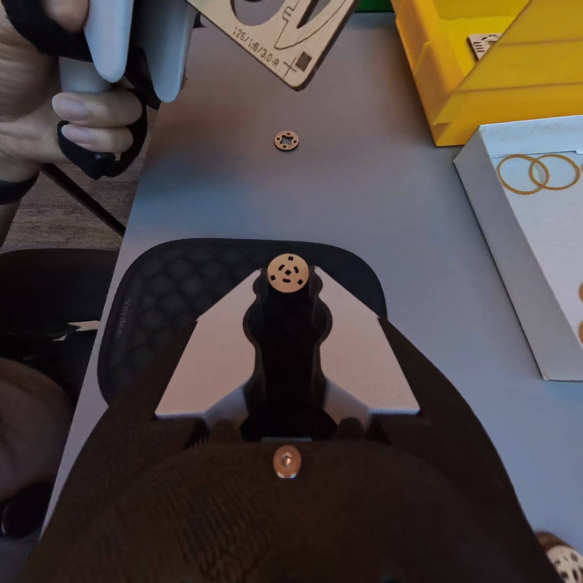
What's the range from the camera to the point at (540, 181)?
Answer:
The point at (540, 181) sits about 20.8 centimeters away.
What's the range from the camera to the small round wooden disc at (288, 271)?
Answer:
The small round wooden disc at (288, 271) sits about 14.6 centimeters away.
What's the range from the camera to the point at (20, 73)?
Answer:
The point at (20, 73) sits about 12.7 centimeters away.
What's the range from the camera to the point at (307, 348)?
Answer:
The point at (307, 348) sits about 14.9 centimeters away.
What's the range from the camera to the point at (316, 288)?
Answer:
The point at (316, 288) sits about 12.0 centimeters away.
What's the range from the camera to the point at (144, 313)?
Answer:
The point at (144, 313) sits about 15.6 centimeters away.
